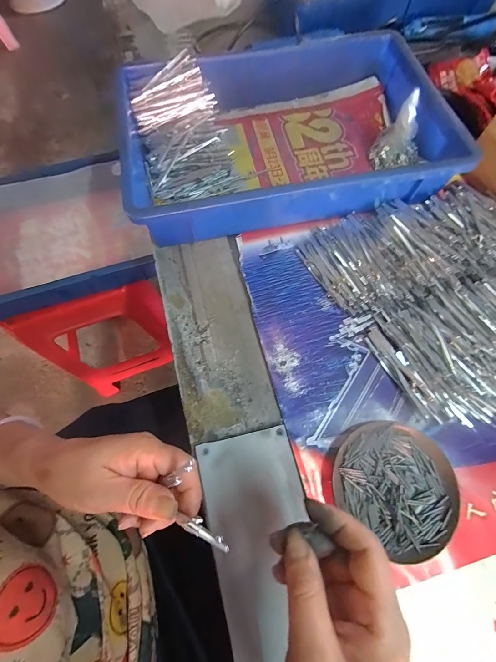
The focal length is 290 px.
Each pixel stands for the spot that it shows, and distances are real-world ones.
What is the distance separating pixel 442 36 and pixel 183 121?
1.691ft

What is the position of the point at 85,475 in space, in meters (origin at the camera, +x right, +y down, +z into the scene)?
(-0.116, 0.103, 0.204)

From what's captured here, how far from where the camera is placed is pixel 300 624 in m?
0.152

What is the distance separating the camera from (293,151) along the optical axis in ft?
1.463

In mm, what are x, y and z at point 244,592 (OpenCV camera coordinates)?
(-3, 225, 246)

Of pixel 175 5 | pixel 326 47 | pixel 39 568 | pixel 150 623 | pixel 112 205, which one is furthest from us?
pixel 175 5

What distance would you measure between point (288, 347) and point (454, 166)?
29.8 centimetres

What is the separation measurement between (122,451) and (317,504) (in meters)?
0.145

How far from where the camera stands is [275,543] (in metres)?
0.188

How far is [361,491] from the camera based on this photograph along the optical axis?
0.275 meters

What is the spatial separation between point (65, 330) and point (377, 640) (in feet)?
2.167

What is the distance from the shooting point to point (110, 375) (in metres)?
0.846

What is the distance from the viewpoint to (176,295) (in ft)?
1.190

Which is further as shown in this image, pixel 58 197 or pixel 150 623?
pixel 58 197

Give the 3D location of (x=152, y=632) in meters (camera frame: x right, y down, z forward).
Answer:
(-0.102, 0.324, 0.306)

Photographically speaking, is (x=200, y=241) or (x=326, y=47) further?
(x=326, y=47)

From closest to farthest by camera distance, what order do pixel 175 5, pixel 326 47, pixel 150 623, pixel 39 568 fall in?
pixel 39 568 → pixel 150 623 → pixel 326 47 → pixel 175 5

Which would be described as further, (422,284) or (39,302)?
(39,302)

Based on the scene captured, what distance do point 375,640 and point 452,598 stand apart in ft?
0.582

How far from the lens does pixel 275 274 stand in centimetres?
37.4

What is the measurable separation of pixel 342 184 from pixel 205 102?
0.226 meters

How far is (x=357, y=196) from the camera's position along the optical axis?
0.366m

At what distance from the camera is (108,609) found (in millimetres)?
279
